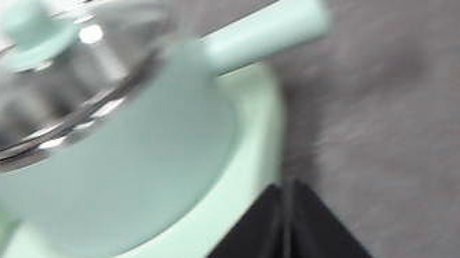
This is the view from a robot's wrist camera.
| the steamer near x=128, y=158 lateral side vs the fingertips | Left. |
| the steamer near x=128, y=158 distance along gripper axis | 18.8 cm. |
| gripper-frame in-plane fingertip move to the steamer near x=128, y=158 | Left 8.4 cm, then down 10.2 cm. |
